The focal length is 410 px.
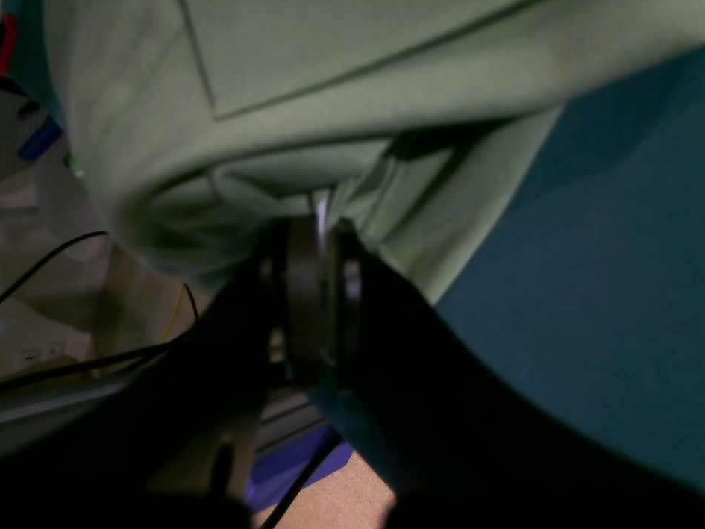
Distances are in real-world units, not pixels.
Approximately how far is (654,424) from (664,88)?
0.246ft

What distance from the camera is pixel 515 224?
0.107 metres

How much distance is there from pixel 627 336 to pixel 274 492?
262 mm

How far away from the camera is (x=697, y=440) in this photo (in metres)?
0.094

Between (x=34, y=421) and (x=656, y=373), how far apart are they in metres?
0.242

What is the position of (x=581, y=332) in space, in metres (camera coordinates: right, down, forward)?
(0.056, 0.017, 0.105)

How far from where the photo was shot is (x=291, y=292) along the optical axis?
88 millimetres

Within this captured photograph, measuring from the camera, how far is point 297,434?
1.010ft

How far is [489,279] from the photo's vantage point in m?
0.112

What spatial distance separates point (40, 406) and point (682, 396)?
0.248 meters

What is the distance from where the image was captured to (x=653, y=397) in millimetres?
98

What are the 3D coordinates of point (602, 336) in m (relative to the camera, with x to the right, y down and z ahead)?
(0.060, 0.017, 0.103)

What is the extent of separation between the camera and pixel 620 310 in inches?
3.97

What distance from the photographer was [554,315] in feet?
0.356

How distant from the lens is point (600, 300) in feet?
0.338

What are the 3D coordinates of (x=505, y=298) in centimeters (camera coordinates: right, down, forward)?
(4.0, 0.9, 11.3)
